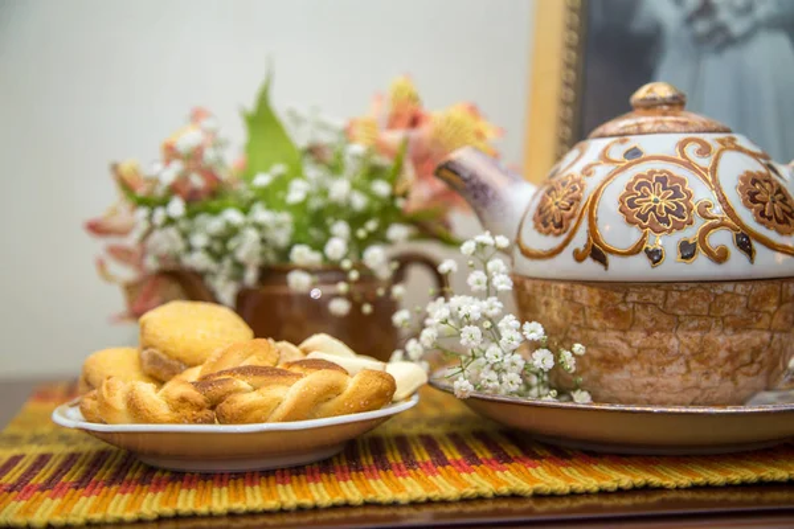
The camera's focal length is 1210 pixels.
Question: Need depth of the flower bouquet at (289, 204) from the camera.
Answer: 74.6 cm.

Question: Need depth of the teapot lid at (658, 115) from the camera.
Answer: 58.7 cm.

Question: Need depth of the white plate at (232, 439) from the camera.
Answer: 50.4 cm.

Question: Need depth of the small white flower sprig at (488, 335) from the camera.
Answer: 58.6 cm.

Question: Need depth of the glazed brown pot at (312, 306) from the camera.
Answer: 70.6 cm.

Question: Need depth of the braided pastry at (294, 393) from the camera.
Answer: 51.0 cm.

